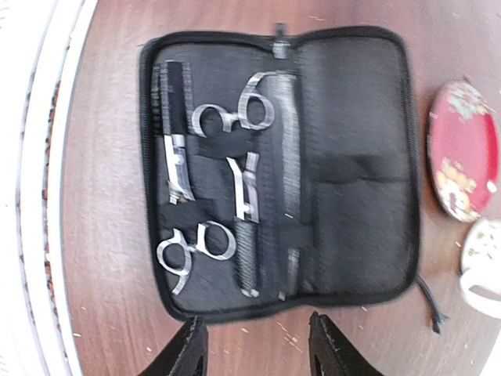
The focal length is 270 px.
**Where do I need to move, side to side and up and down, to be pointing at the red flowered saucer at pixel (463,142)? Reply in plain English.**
You point straight at the red flowered saucer at pixel (463,142) after moving 23.8 centimeters to the right and 3.8 centimeters up.

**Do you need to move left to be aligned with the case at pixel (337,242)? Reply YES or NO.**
NO

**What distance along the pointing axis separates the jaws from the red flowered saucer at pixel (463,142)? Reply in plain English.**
Moving straight along its axis, the tool tip reaches the level of the red flowered saucer at pixel (463,142) after 17.5 centimeters.

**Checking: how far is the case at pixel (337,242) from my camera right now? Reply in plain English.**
From where the picture was taken, the case at pixel (337,242) is about 19.6 centimeters away.

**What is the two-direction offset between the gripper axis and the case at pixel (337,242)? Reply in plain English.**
The sideways and vertical offset from the gripper's axis to the case at pixel (337,242) is 6.2 centimeters to the right and 3.1 centimeters down.

